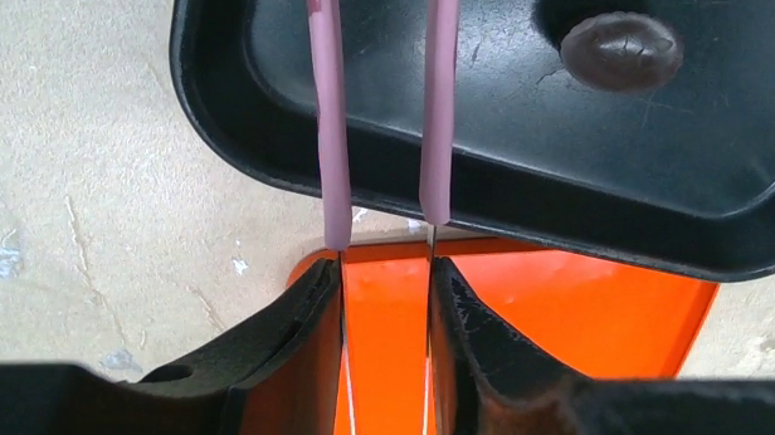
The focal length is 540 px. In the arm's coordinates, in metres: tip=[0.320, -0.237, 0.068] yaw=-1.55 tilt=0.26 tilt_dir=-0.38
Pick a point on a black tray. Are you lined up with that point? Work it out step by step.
Black tray: at (702, 177)
Where the gripper would land: (381, 205)
Gap right in the picture ≈ 0.127 m
Gap up in the picture ≈ -0.014 m (measured in the arm's xy plane; from this camera angle, the point appears above the landing spot)
Picture right, in the arm's axes = (cos(yaw), sin(yaw)) = (cos(-1.55), sin(-1.55)) = (0.021, -1.000)
Picture up, in the arm's axes = (-sin(yaw), cos(yaw)) = (1.000, 0.021)
Move = gap right * picture right + gap up * picture up = 0.127 * (0.021, -1.000) + (-0.014) * (1.000, 0.021) = (-0.011, -0.127) m
Target = tip + move = (0.320, -0.237) + (-0.011, -0.127) = (0.309, -0.364) m
Length of the move = sqrt((-0.011)^2 + (-0.127)^2) = 0.127 m
Lined up (within 0.02 m)? 0.127 >= 0.02, so no
